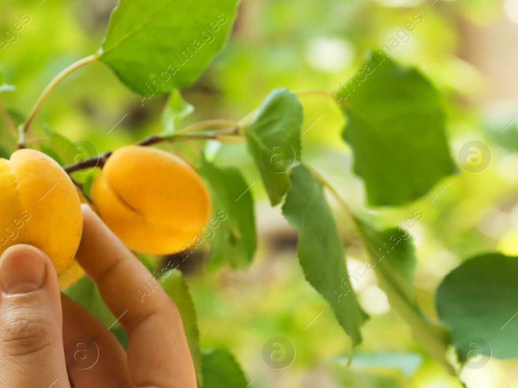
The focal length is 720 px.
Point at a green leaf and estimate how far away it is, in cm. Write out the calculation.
Location: (321, 250)
Edges: (293, 168), (356, 344)
Apparent size = sqrt((356 - 293)^2 + (344 - 168)^2) = 187 px
True size ≈ 7.4 cm
Depth = focal length * true size / apparent size = 720 * 7.4 / 187 = 28.5 cm
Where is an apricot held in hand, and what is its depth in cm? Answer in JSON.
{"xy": [23, 208], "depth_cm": 24.1}
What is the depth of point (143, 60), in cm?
30.8
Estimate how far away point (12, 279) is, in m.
0.235
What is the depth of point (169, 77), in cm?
31.0
